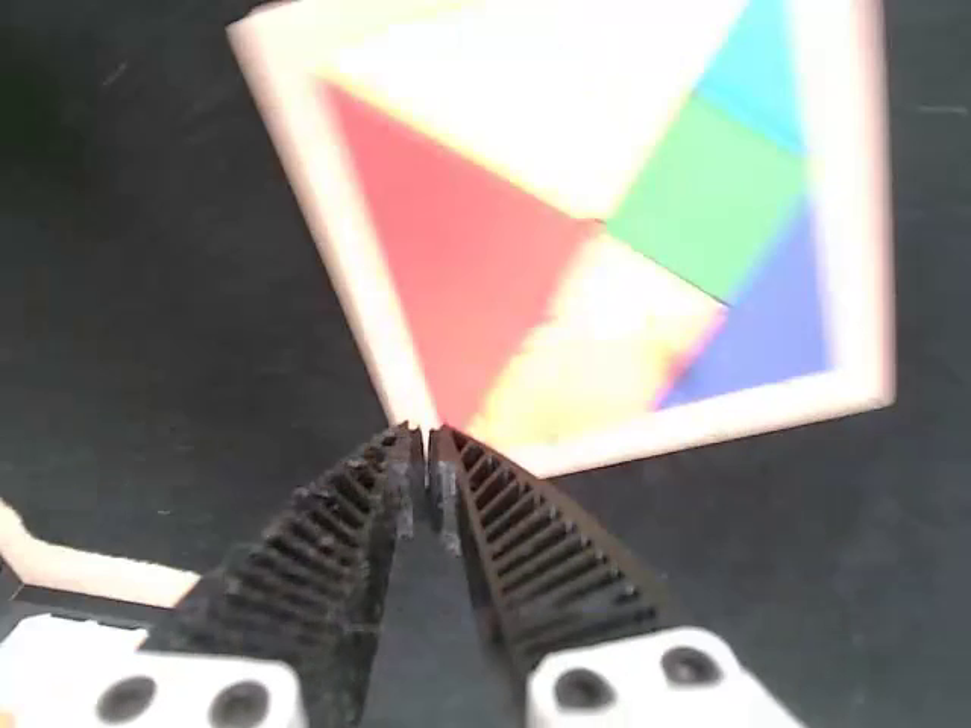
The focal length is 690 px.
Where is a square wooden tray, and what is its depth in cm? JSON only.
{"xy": [311, 199], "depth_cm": 16.2}
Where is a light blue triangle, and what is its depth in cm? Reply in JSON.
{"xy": [759, 84], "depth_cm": 15.3}
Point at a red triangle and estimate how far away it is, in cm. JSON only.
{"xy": [442, 290], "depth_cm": 17.2}
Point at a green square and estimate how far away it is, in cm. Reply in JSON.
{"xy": [706, 188], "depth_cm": 16.2}
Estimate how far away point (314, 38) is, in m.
0.147
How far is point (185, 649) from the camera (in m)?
0.080
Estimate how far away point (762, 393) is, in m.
0.186
